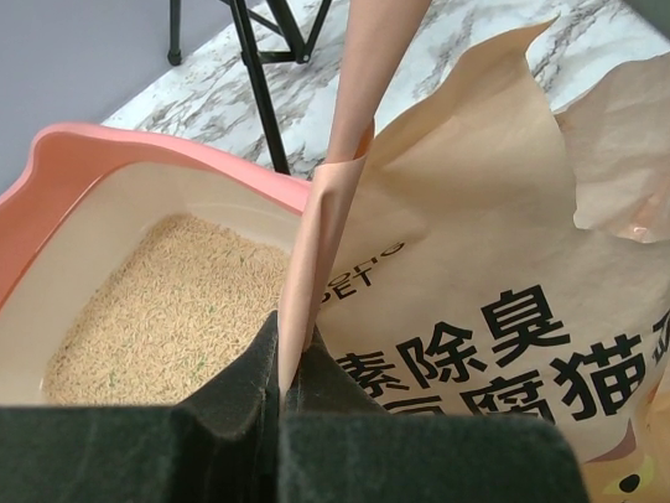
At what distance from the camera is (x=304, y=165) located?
1.611ft

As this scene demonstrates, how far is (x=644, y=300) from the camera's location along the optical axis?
0.139m

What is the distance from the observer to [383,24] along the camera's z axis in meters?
0.075

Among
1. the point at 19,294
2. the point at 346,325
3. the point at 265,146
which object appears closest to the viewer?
the point at 346,325

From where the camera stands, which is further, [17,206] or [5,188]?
[5,188]

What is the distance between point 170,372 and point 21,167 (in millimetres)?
442

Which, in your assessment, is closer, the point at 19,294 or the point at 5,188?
the point at 19,294

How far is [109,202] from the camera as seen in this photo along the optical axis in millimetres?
460

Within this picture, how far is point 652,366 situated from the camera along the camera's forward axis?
0.149 meters

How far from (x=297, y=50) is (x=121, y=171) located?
233mm

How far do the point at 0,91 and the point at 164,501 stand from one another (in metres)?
0.708

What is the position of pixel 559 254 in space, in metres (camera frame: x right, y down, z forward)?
(0.061, 0.001, 0.135)

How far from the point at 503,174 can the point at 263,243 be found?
1.148ft

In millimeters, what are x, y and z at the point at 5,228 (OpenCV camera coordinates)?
(-280, -20, 398)

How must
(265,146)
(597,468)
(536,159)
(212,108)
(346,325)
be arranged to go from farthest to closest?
(212,108), (265,146), (597,468), (346,325), (536,159)

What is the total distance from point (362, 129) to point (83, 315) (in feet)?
1.532

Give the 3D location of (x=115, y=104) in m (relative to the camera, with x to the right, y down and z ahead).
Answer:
(-0.307, -0.205, 0.667)

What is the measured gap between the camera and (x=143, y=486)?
3.1 centimetres

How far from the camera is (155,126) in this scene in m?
0.612

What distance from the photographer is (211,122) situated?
0.578m

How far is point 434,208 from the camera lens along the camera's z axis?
5.10 inches

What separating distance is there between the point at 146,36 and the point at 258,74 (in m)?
0.332

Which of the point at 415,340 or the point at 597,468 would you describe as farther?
the point at 597,468
